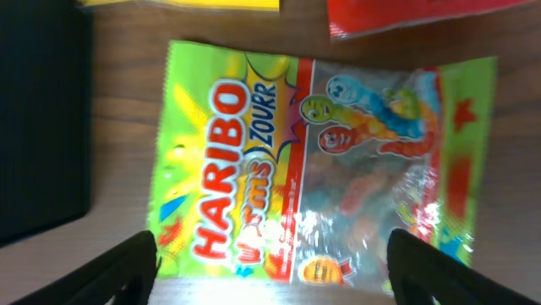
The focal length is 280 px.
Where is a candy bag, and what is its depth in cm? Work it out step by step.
Position in the image: (319, 153)
Edges: (156, 155), (478, 178)
Apparent span = √((478 − 156)² + (178 − 155)²) = 323 px
Real span ≈ 19.0 cm
Depth = focal length × real span ÷ apparent span = 280 × 19.0 ÷ 323 = 16.5 cm
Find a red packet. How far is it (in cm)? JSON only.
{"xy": [359, 17], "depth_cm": 16.0}
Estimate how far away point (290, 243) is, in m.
0.16
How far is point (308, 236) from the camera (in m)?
0.15
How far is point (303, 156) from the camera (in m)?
0.16
